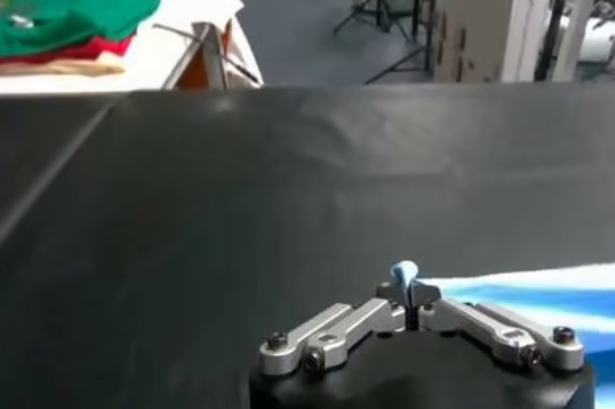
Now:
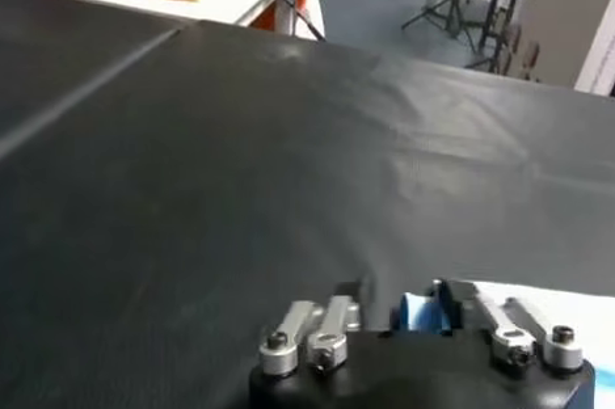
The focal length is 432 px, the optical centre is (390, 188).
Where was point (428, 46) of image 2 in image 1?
[362, 45]
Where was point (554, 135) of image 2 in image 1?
[475, 133]
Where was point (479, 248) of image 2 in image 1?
[422, 255]
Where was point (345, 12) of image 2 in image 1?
[274, 29]
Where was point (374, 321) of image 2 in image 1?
hidden
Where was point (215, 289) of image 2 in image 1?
[199, 348]
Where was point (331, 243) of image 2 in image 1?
[292, 282]
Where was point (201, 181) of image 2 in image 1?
[165, 253]
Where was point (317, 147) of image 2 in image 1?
[265, 195]
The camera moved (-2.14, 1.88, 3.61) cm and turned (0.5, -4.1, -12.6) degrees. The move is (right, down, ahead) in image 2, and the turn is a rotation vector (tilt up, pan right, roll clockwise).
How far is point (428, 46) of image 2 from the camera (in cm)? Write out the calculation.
Match in image 1: (362, 45)
Lens distortion: small
Corrected for the turn = (362, 45) rotated by (-0.5, 4.1, 12.6) degrees = (424, 50)
Parallax in x = 424 - 428 = -4 px, too small to triangulate
Depth: about 253.5 cm
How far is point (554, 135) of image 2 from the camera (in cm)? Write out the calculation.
Match in image 1: (475, 133)
Lens distortion: small
Corrected for the turn = (475, 133) rotated by (-0.5, 4.1, 12.6) degrees = (517, 159)
Parallax in x = 517 - 554 = -37 px
Pixels from centre = 517 - 390 = 127 px
Depth = (focal length * move right - pixels from centre * move ahead) / parallax = (432 * (-2.14) - 127 * 3.61) / (-37) = (-924.48 - 458.47) / (-37) = -1382.95 / (-37) = 37.4 cm
